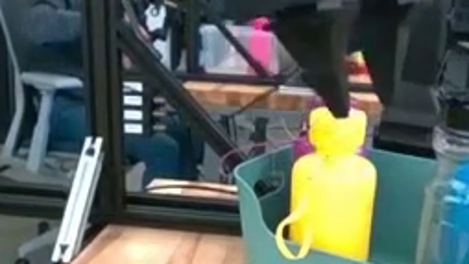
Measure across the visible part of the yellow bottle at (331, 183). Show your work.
Real span ~ 7.1 cm
Endpoints: (292, 179), (375, 188)
Apparent span = sqrt((375 - 292)**2 + (188 - 179)**2) = 83 px
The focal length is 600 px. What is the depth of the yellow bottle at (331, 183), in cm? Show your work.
Distance = focal length * real span / apparent span = 600 * 7.1 / 83 = 51.3 cm
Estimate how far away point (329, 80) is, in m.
0.396
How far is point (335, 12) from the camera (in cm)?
36.3
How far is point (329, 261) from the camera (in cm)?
50.6
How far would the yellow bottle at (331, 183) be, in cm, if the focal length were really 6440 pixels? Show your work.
Distance = focal length * real span / apparent span = 6440 * 7.1 / 83 = 550.9 cm
